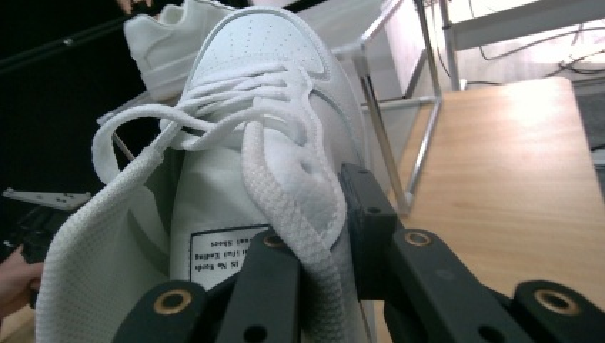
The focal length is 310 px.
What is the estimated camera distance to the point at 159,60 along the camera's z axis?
374 millimetres

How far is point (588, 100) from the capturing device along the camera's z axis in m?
1.302

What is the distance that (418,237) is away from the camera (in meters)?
0.073

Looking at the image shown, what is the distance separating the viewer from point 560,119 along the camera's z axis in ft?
1.201

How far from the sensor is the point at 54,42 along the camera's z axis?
115.9cm

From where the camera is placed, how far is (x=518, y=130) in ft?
1.247

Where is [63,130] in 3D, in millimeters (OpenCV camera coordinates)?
(-940, -158, 1216)

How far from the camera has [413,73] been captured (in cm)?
203.6

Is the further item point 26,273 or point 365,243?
point 26,273

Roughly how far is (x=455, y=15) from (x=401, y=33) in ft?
1.179

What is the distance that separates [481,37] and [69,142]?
6.323 feet

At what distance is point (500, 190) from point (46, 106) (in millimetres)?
1471

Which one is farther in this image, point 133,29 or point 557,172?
point 133,29

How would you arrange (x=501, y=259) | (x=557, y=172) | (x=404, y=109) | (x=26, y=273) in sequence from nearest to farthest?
(x=501, y=259) < (x=557, y=172) < (x=26, y=273) < (x=404, y=109)

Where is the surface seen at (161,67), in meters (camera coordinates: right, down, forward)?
(-0.170, -0.125, 0.376)

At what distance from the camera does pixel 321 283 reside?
69mm

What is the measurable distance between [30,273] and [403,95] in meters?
1.828
